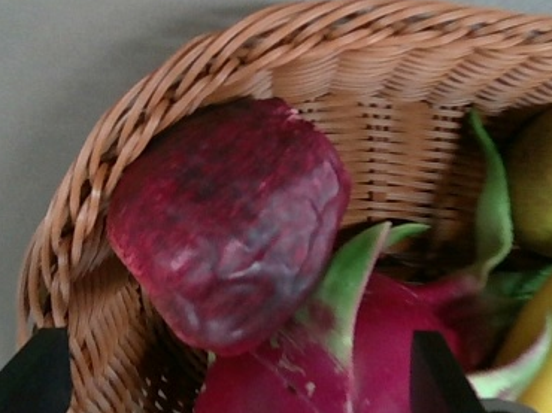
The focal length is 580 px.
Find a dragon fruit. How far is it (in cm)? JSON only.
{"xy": [317, 392], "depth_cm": 18.1}
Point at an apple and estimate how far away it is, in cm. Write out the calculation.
Pixel: (226, 222)
Opposite edges: (143, 291), (331, 147)
Apparent size = sqrt((331 - 143)^2 + (291 - 147)^2) = 237 px
Real size: about 7.3 cm
Depth = focal length * real size / apparent size = 580 * 7.3 / 237 = 17.9 cm
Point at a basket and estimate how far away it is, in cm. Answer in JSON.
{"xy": [391, 64], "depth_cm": 22.2}
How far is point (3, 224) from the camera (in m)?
0.246
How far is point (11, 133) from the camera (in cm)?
23.9
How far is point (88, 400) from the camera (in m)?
0.206
